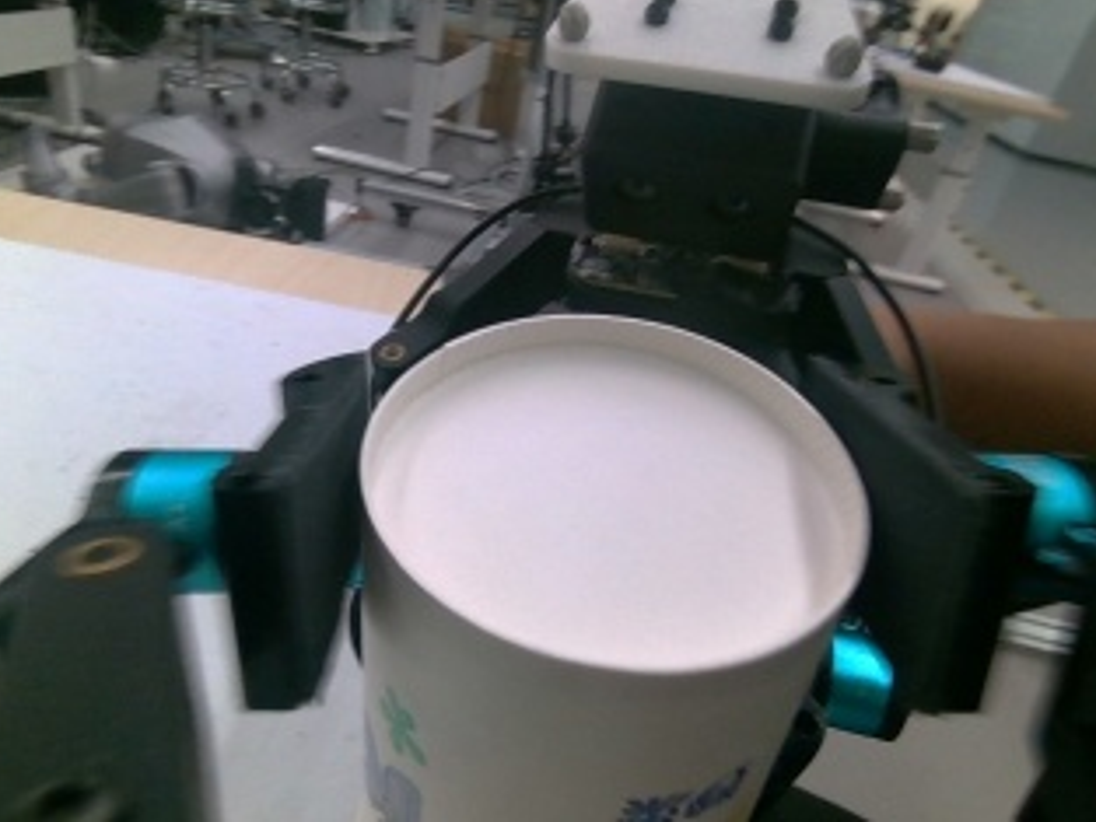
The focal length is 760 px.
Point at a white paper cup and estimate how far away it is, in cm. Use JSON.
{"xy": [618, 515], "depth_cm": 8.3}
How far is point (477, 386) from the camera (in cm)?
9.5
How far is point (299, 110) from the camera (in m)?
3.114
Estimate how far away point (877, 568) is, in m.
0.087
